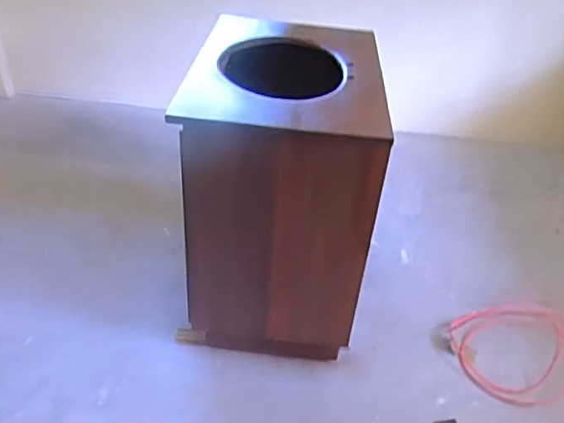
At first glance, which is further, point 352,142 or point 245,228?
point 245,228

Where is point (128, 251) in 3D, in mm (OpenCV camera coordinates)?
(-715, 187, 2525)

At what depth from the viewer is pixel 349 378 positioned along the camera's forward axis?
189.3 centimetres

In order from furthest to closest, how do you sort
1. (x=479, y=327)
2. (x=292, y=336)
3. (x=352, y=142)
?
(x=479, y=327), (x=292, y=336), (x=352, y=142)

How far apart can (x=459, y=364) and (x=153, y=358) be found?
44.77 inches

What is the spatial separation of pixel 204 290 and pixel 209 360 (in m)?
0.30

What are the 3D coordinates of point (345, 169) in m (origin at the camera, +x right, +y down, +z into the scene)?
(0.172, -0.113, 1.479)

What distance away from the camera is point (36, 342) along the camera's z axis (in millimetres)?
2070

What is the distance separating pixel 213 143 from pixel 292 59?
0.62m

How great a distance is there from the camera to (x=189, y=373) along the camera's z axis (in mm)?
1878

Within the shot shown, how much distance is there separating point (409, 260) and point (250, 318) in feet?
3.52

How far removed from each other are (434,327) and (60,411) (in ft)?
4.68

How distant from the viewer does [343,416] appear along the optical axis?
1759mm

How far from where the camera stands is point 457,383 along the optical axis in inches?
76.34

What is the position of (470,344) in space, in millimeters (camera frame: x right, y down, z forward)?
(724, 511, 2083)

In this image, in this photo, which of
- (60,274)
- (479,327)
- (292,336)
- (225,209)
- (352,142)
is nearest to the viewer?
(352,142)

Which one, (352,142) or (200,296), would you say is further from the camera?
(200,296)

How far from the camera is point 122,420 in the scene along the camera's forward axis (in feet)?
5.81

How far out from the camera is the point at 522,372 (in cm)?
199.1

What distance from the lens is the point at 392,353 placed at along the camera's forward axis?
2.02 m

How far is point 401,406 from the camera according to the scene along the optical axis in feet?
6.02

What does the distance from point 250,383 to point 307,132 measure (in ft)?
2.87

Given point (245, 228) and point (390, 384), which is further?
point (390, 384)
